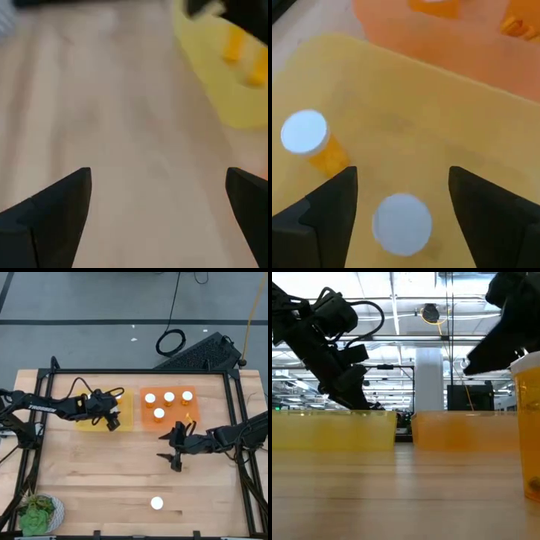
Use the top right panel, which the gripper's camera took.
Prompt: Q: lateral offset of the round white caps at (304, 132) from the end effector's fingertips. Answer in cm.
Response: 5.2 centimeters to the left.

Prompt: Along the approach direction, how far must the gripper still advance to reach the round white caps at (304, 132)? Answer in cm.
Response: 2.6 centimeters.

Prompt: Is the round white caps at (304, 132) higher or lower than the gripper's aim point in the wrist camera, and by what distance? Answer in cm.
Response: 1.3 centimeters up.

